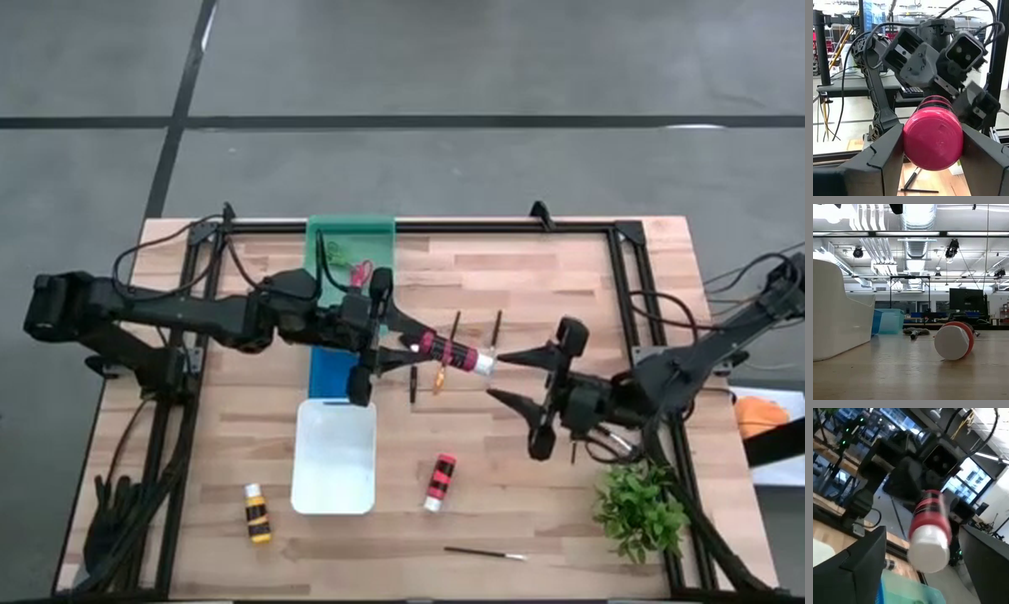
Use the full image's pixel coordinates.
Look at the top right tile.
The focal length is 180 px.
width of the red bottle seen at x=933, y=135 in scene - 3.0 centimeters.
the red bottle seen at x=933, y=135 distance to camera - 8.9 centimeters.
